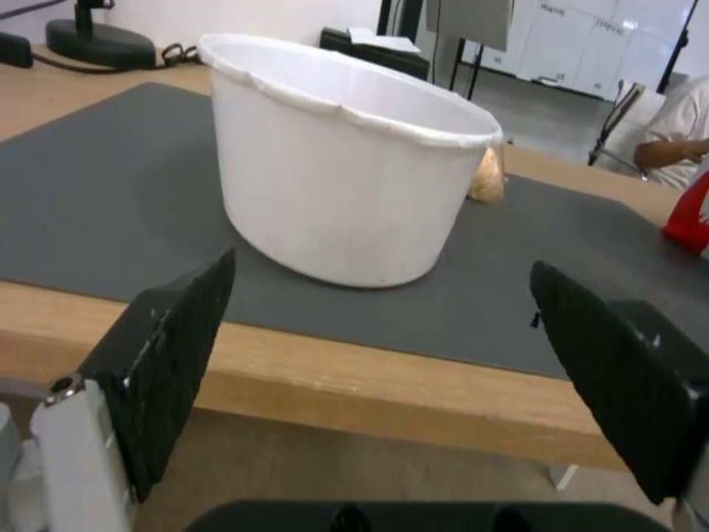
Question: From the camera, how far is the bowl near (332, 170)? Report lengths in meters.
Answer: around 0.202 m

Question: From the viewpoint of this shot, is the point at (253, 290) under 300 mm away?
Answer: yes

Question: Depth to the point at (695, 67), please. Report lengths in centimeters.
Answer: around 257.6 cm

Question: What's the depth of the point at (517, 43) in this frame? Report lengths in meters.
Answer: around 2.469 m

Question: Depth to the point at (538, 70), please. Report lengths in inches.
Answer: around 99.2 in

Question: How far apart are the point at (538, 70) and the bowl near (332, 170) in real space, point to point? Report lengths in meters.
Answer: around 2.852 m

